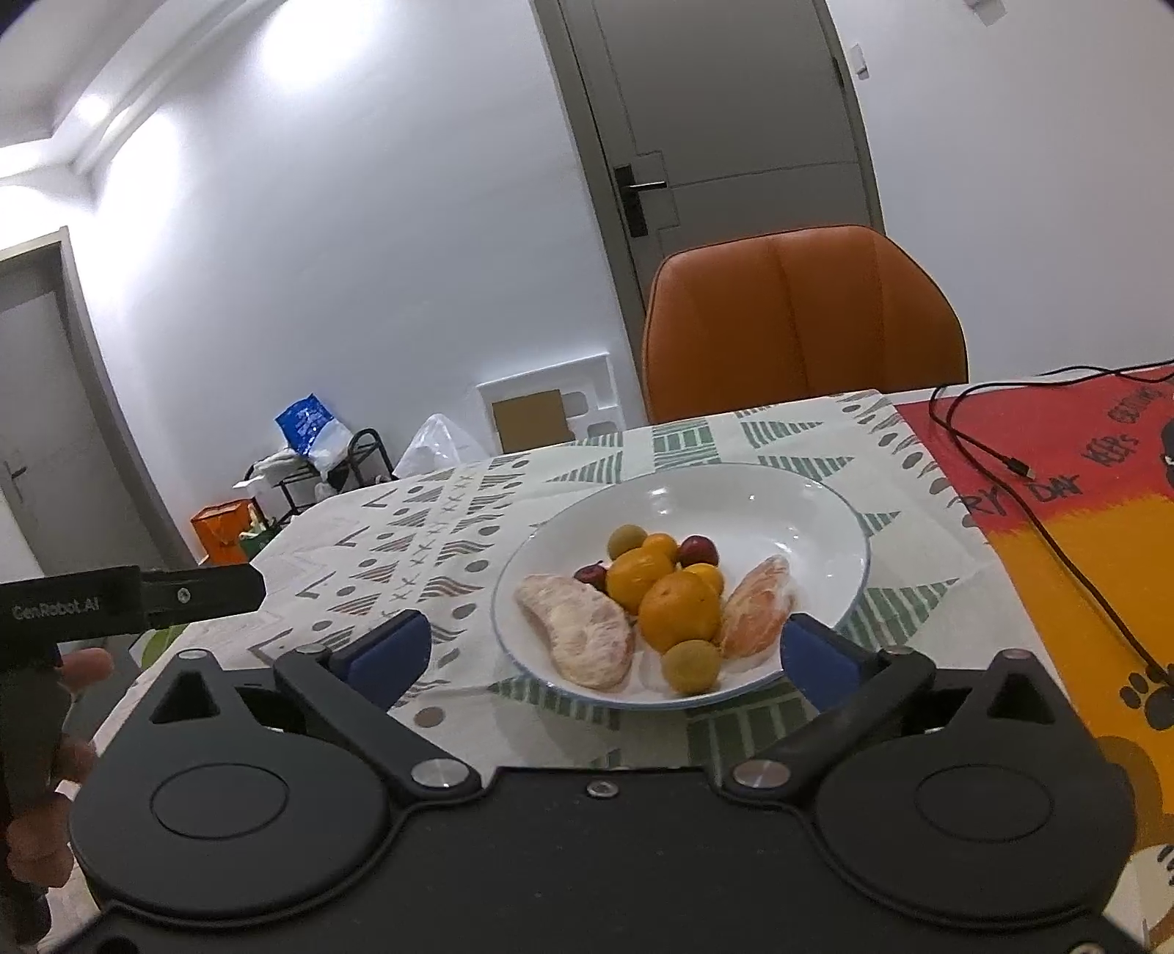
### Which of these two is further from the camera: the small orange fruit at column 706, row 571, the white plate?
the white plate

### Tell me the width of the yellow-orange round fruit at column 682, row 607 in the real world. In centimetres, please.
4cm

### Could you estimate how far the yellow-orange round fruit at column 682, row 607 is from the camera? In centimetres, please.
26cm

